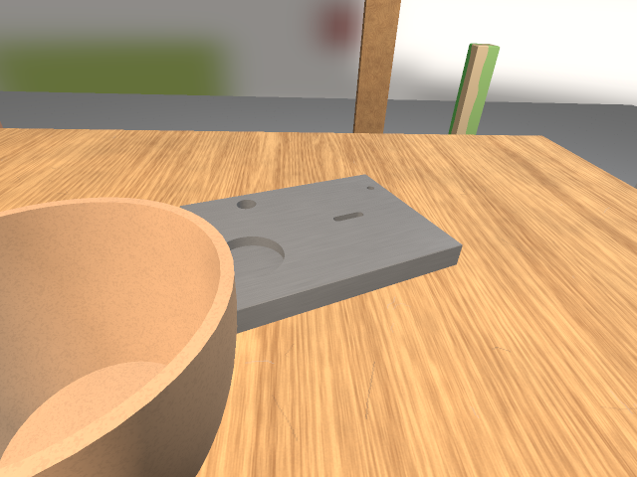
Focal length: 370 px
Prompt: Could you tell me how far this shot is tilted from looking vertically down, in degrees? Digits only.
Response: 56

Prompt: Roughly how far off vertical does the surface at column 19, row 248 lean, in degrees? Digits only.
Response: 4

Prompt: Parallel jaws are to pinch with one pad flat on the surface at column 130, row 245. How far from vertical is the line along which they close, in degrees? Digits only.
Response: 86

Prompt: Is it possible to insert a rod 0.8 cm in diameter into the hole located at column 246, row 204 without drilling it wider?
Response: yes

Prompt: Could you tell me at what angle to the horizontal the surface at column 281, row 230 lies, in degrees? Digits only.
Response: 0

